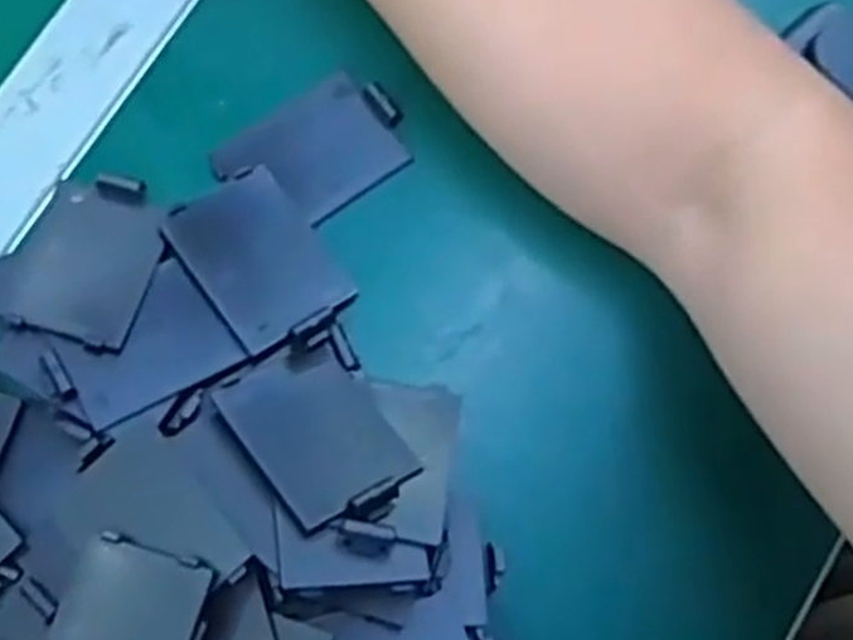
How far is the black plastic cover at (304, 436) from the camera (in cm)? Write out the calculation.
Endpoints: (261, 368), (359, 506)
Real size ≈ 5.5 cm
Apparent size = sqrt((359 - 261)^2 + (506 - 368)^2) = 169 px
Focal length ≈ 1010 px
Distance from the camera = focal length * real size / apparent size = 1010 * 5.5 / 169 = 32.9 cm
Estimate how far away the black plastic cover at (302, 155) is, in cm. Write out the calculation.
Endpoints: (228, 177), (369, 84)
Real size ≈ 6.1 cm
Apparent size = sqrt((369 - 228)^2 + (177 - 84)^2) = 169 px
Distance from the camera = focal length * real size / apparent size = 1010 * 6.1 / 169 = 36.5 cm
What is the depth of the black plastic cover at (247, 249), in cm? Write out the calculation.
Endpoints: (208, 194), (302, 324)
Real size ≈ 5.5 cm
Apparent size = sqrt((302 - 208)^2 + (324 - 194)^2) = 160 px
Distance from the camera = focal length * real size / apparent size = 1010 * 5.5 / 160 = 34.7 cm
